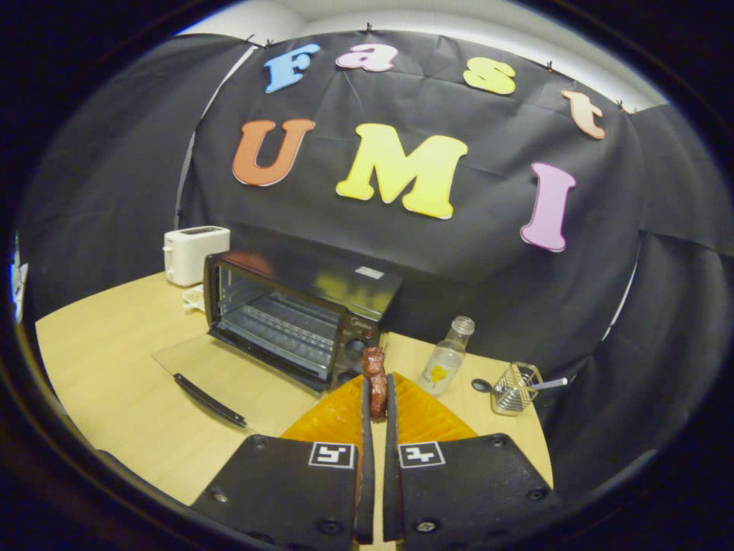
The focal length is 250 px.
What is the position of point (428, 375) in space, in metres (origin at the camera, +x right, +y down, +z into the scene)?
(0.116, 0.216, 0.420)

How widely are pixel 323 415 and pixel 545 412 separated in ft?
3.676

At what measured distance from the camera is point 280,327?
50.6 centimetres

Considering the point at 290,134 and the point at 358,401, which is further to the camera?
the point at 290,134

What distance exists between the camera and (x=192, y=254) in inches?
23.20

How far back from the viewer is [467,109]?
0.557m

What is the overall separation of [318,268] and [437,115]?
0.646 meters

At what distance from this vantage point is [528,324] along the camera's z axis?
65.3 cm

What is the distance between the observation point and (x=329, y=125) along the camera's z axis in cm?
66.1

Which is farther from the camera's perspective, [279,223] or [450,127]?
[279,223]

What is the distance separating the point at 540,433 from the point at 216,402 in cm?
60.8

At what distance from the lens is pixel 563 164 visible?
0.513m

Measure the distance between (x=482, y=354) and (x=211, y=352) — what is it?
78.2 cm

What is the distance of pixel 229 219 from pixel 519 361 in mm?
1220

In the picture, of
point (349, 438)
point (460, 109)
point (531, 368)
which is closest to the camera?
point (349, 438)

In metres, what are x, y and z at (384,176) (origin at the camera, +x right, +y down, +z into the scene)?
(0.051, -0.334, 0.672)

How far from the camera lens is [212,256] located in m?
0.394

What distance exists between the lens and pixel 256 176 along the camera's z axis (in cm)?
74.4

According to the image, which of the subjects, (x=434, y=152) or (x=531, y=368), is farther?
(x=434, y=152)

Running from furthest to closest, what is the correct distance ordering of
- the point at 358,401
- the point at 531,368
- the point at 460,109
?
the point at 460,109 → the point at 531,368 → the point at 358,401

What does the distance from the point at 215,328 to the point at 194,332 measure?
0.073m

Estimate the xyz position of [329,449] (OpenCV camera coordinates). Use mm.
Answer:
(-13, 64, 59)

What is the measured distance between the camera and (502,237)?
62.9 cm
